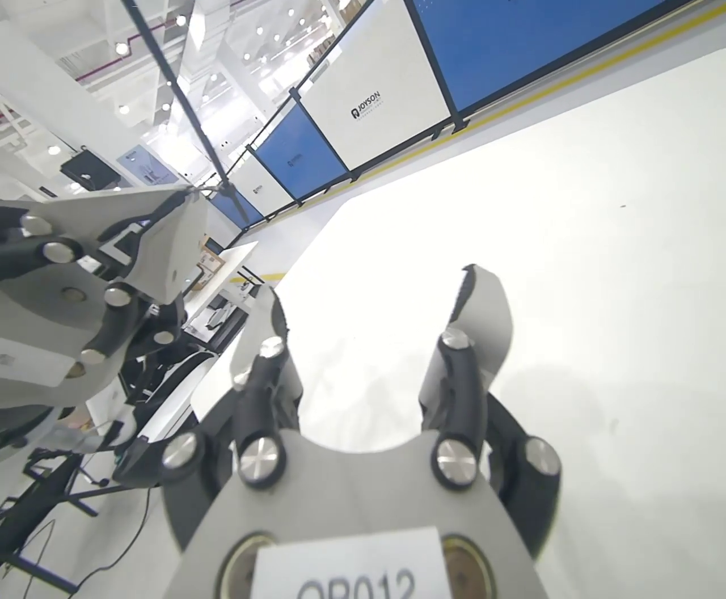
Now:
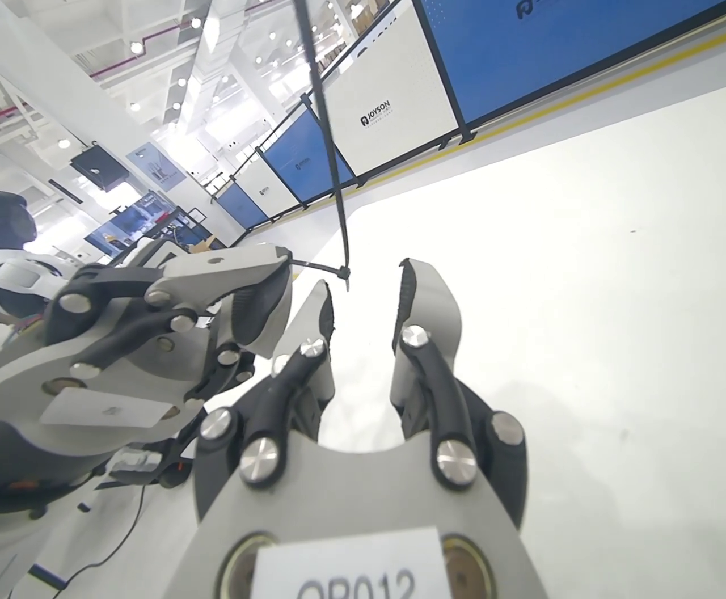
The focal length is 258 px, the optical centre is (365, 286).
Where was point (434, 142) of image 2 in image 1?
[427, 132]
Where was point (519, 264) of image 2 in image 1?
[505, 246]
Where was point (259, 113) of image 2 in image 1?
[250, 111]
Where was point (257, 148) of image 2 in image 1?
[248, 146]
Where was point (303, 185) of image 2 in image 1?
[297, 182]
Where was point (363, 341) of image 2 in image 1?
[349, 333]
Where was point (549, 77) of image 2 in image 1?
[541, 60]
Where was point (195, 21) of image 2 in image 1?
[180, 19]
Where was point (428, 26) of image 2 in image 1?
[415, 12]
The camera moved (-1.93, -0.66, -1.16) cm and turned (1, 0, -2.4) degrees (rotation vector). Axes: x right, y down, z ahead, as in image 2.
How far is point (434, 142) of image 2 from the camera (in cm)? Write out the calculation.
Same point in image 1: (427, 132)
Lens distortion: small
Without the rotation = (427, 132) rotated by (-1, 0, 2.4) degrees = (433, 141)
Disparity in x = 433 − 434 = -1 px, too small to triangulate
Depth ≈ 229.4 cm
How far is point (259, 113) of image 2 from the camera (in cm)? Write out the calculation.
Same point in image 1: (250, 111)
Lens distortion: small
Without the rotation = (250, 111) rotated by (-1, 0, 2.4) degrees = (259, 113)
Disparity in x = 259 − 259 = 0 px, too small to triangulate
Depth ≈ 557.2 cm
